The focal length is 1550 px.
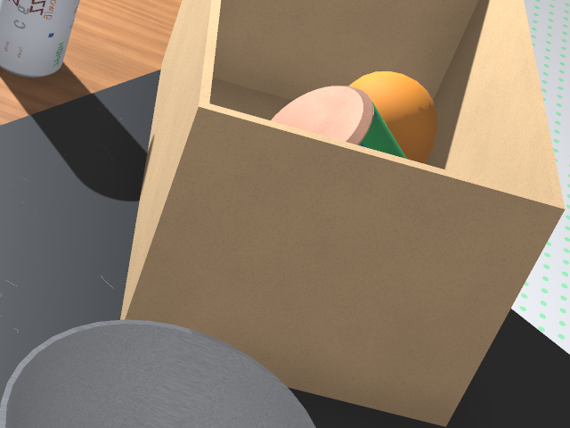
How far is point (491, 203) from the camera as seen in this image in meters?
0.809

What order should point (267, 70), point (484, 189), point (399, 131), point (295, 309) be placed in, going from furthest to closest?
point (267, 70)
point (399, 131)
point (295, 309)
point (484, 189)

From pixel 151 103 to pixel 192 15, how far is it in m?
0.126

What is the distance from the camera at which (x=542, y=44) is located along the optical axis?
119.23 inches

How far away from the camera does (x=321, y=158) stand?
0.794m

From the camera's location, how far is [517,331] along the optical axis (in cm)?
100.2

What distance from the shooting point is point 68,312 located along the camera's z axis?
88.3 centimetres

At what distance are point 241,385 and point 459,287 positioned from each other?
13.2 cm

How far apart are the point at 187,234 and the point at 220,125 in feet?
0.242

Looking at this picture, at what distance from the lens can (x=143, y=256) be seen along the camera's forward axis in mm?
852

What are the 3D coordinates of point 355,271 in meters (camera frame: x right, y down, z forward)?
(0.038, 0.031, 0.839)

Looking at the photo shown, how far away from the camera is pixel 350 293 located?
84.9 centimetres

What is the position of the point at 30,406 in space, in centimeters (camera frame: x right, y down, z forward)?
(-12.7, 9.6, 76.9)

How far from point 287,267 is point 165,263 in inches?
2.61

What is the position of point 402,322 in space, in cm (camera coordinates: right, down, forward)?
(6.5, 6.0, 86.1)

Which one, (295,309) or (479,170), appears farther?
(479,170)

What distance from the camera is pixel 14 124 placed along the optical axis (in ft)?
3.291

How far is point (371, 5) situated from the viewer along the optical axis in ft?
3.526

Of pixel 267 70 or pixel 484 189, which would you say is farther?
pixel 267 70

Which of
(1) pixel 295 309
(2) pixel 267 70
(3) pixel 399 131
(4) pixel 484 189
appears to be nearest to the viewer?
(4) pixel 484 189

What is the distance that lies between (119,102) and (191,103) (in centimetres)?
25.0

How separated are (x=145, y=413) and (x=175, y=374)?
0.026 m
